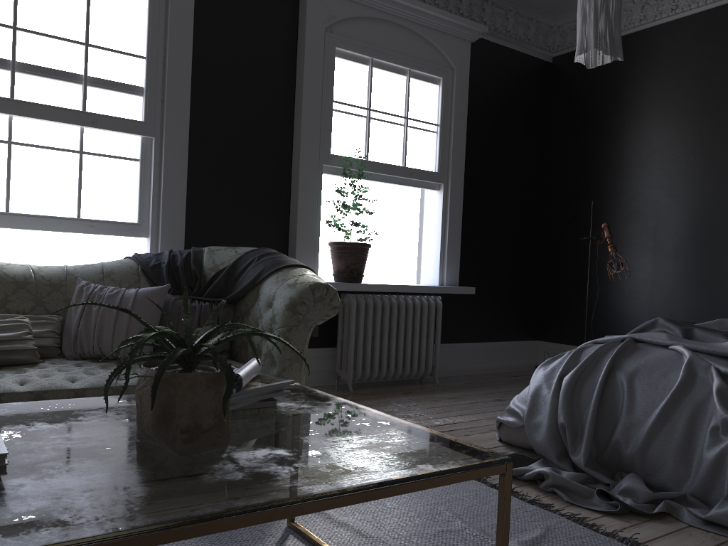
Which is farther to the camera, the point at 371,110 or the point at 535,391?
the point at 371,110

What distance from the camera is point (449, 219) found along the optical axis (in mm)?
6129

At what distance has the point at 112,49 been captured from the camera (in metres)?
4.35

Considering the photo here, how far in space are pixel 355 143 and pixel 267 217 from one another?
106 centimetres

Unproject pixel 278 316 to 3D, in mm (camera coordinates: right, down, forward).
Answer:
(-476, 169, 3501)

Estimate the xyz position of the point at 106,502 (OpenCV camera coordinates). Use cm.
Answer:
(-47, 39, 114)

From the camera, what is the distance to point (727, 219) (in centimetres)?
550

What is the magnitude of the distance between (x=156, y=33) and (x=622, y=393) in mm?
3865

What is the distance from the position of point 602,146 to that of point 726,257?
173 centimetres

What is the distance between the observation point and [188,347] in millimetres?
1532

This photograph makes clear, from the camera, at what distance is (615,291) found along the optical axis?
251 inches

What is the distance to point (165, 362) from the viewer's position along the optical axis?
139cm

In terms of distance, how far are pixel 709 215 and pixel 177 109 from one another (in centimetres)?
461

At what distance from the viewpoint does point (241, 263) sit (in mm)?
3962

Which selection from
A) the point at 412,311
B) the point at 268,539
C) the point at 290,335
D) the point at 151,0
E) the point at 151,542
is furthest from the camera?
the point at 412,311

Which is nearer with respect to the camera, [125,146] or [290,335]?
[290,335]

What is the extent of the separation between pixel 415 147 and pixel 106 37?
9.14ft

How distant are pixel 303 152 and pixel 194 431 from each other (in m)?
4.00

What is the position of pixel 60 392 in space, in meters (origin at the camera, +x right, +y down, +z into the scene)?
(-1.36, 0.48, 2.82)

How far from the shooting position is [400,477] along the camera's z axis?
1.37 meters

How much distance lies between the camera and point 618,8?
236 centimetres

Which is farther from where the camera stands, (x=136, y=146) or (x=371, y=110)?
(x=371, y=110)

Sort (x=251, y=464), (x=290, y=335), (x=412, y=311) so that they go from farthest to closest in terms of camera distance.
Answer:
(x=412, y=311)
(x=290, y=335)
(x=251, y=464)
